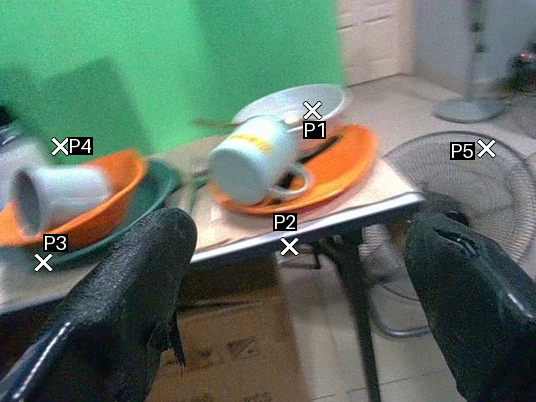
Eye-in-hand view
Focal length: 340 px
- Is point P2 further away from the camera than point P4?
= nope
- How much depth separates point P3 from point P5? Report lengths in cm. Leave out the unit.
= 44.8
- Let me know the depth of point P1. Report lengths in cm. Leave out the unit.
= 50.5
